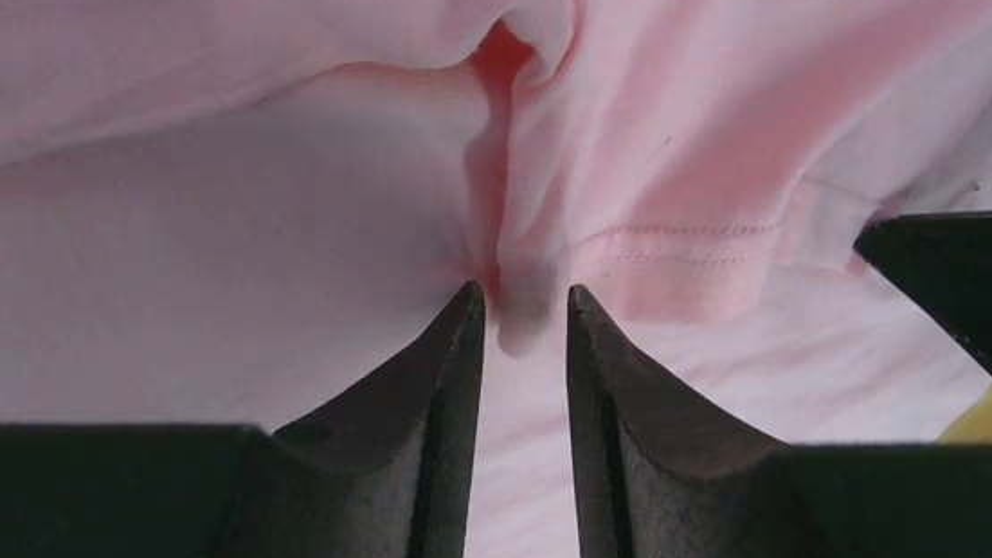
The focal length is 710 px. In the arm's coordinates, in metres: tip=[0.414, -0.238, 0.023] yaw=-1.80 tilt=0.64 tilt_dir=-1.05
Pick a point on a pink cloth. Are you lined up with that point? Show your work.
Pink cloth: pixel (310, 51)
Going straight down, the gripper lands at: (516, 299)
Offset right in the picture ≈ -0.037 m
Offset up in the picture ≈ 0.057 m
Picture right, in the arm's axes = (cos(yaw), sin(yaw)) = (cos(-1.80), sin(-1.80)) = (-0.227, -0.974)
Picture up, in the arm's axes = (-sin(yaw), cos(yaw)) = (0.974, -0.227)
Move = offset right × picture right + offset up × picture up = -0.037 × (-0.227, -0.974) + 0.057 × (0.974, -0.227) = (0.064, 0.023) m
Target = tip + move = (0.414, -0.238) + (0.064, 0.023) = (0.478, -0.215) m
Length of the move = √(0.064² + 0.023²) = 0.068 m
Lined up (within 0.02 m)? 0.068 ≥ 0.02, so no
